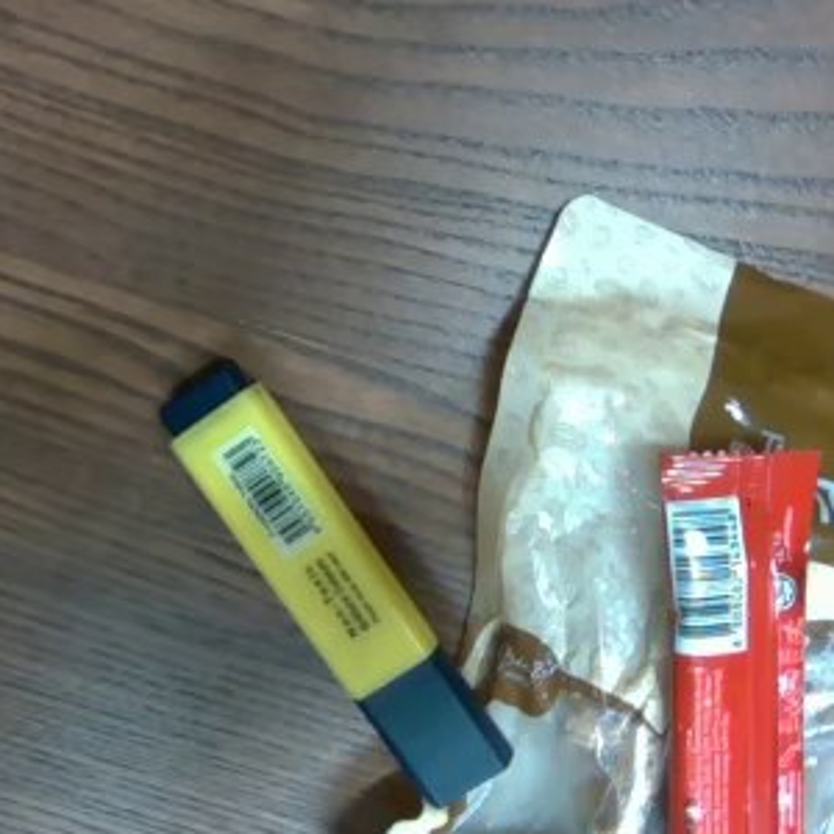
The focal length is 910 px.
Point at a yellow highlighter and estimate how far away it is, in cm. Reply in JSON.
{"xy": [240, 451], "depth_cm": 20.4}
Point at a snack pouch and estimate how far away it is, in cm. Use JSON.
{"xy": [679, 354], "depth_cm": 20.2}
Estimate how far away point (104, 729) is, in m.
0.23
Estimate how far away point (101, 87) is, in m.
0.20
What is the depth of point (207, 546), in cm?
22.5
